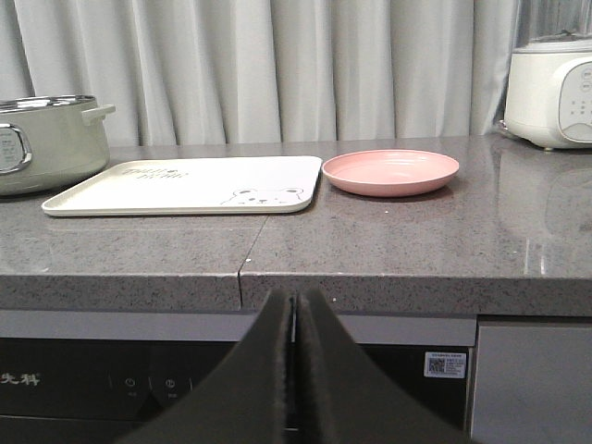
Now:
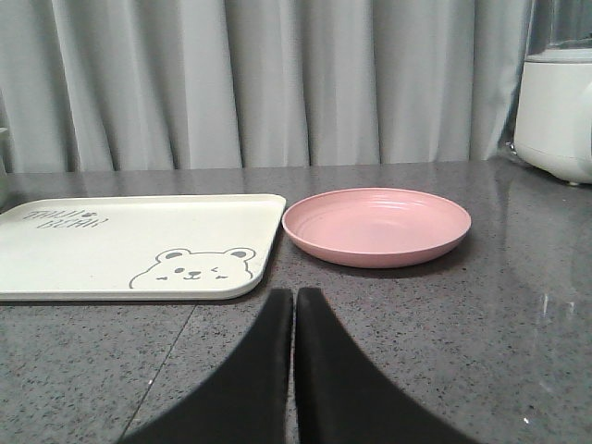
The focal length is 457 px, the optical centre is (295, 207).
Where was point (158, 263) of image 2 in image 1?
[235, 196]
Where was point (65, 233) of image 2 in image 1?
[160, 181]
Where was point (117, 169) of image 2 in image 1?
[179, 144]
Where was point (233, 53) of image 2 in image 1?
[276, 48]
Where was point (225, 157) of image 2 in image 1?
[267, 134]
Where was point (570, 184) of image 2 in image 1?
[545, 149]
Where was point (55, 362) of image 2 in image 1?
[188, 240]
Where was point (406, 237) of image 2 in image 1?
[413, 180]
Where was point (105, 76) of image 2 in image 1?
[172, 68]
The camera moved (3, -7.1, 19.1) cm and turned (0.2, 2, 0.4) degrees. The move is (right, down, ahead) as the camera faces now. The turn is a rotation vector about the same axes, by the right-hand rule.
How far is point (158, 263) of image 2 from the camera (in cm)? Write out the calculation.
Match in image 1: (235, 196)
Lens distortion: small
With the camera's turn undone = (235, 196) rotated by (-0.2, -2, -0.4) degrees = (219, 198)
Disparity in y = 198 - 263 = -65 px
Pixels from centre = 198 - 207 = -9 px
Depth = (focal length · move down - pixels from centre · move ahead) / disparity = (457 · (-7.1) - (-9) · 19.1) / (-65) = (-3244.7 - (-171.9)) / (-65) = -3072.8 / (-65) = 47.3 cm
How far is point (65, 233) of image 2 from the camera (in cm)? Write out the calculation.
Match in image 1: (160, 181)
Lens distortion: small
With the camera's turn undone = (160, 181) rotated by (-0.2, -2, -0.4) degrees = (142, 183)
Disparity in x = 142 - 65 = 77 px
Pixels from centre = 142 - 295 = -153 px
Depth = (focal length · move right - pixels from centre · move ahead) / disparity = (457 · 3 - (-153) · 19.1) / 77 = (1371 - (-2922.3)) / 77 = 4293.3 / 77 = 55.8 cm
